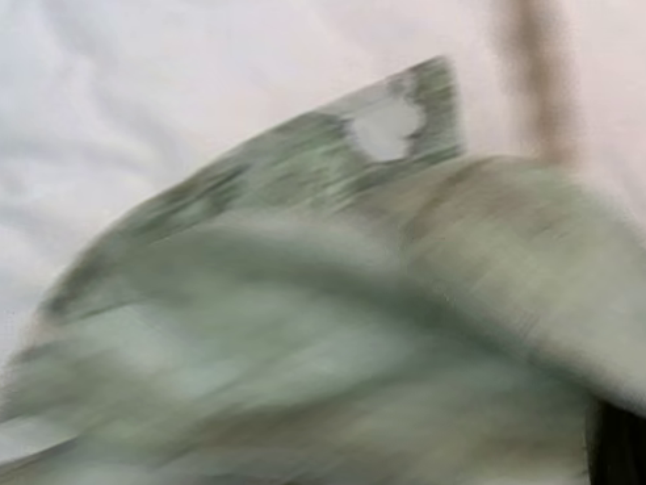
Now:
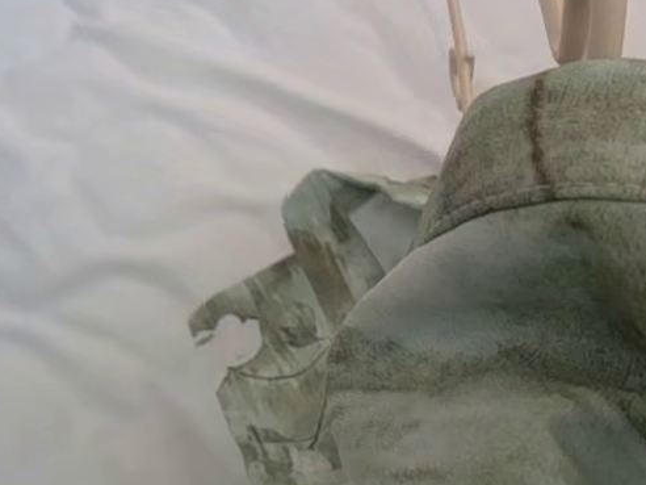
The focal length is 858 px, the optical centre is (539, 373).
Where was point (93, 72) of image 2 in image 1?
out of view
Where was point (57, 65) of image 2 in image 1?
out of view
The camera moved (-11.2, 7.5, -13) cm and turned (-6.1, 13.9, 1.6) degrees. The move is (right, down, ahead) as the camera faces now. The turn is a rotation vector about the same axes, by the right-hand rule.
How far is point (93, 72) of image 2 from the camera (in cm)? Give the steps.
Same point in image 1: out of view, so can't triangulate
Depth ≈ 44.8 cm
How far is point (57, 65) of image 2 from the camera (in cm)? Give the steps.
Same point in image 1: out of view, so can't triangulate
Depth ≈ 44.7 cm
